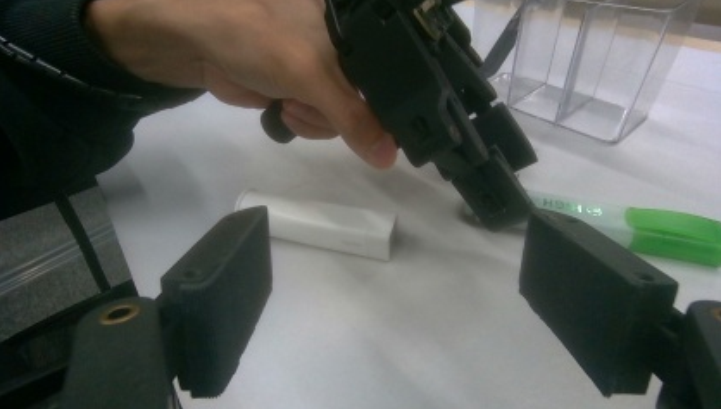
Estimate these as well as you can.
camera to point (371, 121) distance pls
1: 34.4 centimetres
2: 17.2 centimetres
2

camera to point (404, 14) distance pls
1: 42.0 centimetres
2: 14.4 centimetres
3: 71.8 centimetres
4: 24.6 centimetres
2

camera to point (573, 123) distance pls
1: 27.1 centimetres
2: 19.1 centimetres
1

